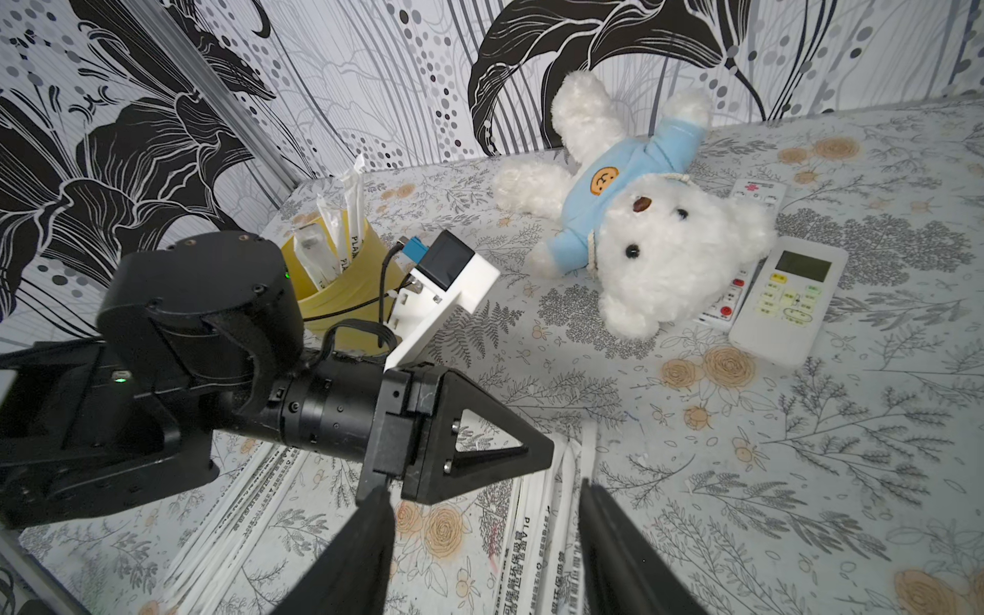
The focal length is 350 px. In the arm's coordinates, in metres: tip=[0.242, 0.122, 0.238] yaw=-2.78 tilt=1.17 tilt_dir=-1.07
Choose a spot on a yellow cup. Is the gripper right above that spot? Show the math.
Yellow cup: at (368, 260)
Where the gripper would land: (580, 572)
Error right in the picture ≈ -0.139 m
Error up in the picture ≈ 0.209 m
Picture right, in the arm's axes = (cos(yaw), sin(yaw)) = (cos(-2.78), sin(-2.78)) = (-0.935, -0.354)
Picture up, in the arm's axes = (-sin(yaw), cos(yaw)) = (0.354, -0.935)
Move = error right × picture right + error up × picture up = -0.139 × (-0.935, -0.354) + 0.209 × (0.354, -0.935) = (0.204, -0.146) m
New position = tip + move = (0.242, 0.122) + (0.204, -0.146) = (0.446, -0.024) m
Length of the move = √(0.204² + (-0.146)²) = 0.251 m
Lined up (within 0.02 m)? 0.251 ≥ 0.02, so no
